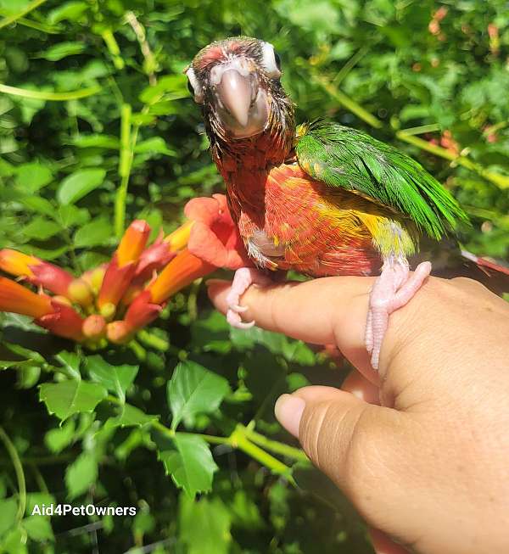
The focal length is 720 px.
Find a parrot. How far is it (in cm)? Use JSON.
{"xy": [314, 187], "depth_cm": 26.8}
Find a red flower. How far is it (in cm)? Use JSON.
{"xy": [186, 264], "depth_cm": 27.1}
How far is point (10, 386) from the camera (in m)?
0.293
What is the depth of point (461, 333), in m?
0.239
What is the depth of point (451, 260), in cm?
30.3
